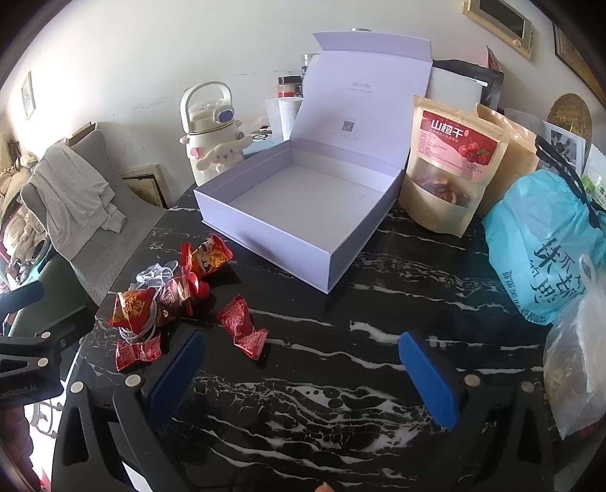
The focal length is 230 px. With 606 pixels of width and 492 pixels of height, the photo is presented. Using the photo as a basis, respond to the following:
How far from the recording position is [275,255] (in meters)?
0.26

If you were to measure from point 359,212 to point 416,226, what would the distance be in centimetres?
8.9

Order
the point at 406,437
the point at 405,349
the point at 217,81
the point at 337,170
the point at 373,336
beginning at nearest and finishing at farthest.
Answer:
the point at 405,349
the point at 406,437
the point at 373,336
the point at 217,81
the point at 337,170

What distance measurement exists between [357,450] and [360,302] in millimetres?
149

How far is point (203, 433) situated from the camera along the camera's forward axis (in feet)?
0.49

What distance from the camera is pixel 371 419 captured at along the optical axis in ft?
0.52

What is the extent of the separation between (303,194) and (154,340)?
0.30 meters

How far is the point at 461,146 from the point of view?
216 mm

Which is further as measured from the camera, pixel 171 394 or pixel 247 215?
pixel 247 215

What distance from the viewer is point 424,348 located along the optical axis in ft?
0.28

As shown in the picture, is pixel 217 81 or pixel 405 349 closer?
pixel 405 349

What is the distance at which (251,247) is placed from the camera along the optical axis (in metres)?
0.29

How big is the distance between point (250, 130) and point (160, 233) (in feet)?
1.55

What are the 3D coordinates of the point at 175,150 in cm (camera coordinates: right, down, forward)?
(-47.5, -42.3, 71.3)

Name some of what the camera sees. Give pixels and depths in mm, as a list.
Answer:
- empty white cardboard box (303, 204): 348 mm
- black marble counter (341, 397): 175 mm

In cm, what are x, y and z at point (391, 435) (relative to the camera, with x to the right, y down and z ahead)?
(7.6, 14.7, 14.6)

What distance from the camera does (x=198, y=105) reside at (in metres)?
0.28

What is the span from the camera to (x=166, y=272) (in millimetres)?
247
